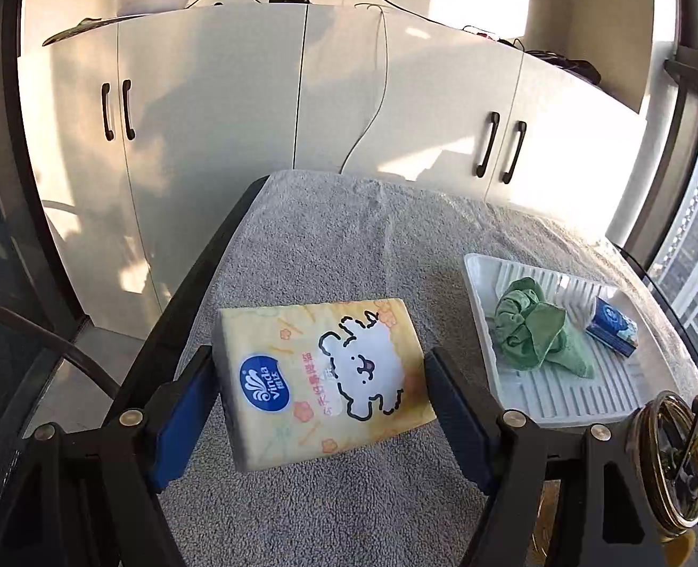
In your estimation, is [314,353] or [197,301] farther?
[197,301]

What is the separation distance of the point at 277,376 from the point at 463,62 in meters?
0.568

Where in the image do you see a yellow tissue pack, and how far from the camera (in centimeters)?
(324, 378), 10.2 centimeters

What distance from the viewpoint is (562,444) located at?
6.5 cm

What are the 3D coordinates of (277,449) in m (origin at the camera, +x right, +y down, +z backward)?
(-0.020, 0.049, -0.086)

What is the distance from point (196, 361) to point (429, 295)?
250 millimetres

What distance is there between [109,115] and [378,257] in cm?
62.7

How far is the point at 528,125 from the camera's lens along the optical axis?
0.500m

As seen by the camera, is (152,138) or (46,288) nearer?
(152,138)

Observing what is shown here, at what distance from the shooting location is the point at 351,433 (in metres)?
0.096

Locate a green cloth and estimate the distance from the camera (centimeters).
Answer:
(532, 330), 23.4 centimeters

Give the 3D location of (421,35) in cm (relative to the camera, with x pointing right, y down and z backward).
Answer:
(12.9, -39.8, -41.3)

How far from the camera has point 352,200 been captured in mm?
440

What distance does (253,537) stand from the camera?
133mm

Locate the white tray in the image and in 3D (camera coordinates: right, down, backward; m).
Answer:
[484, 330], at (0.105, 0.037, -0.239)

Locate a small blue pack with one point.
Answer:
(614, 325)

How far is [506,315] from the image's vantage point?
25.4 centimetres

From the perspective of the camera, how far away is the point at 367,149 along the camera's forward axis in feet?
1.812

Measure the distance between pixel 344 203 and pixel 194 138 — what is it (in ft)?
1.134

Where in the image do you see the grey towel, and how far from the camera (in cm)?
(324, 511), 15.3 cm

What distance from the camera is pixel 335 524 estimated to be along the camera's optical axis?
0.148m

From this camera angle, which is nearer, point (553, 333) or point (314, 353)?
point (314, 353)
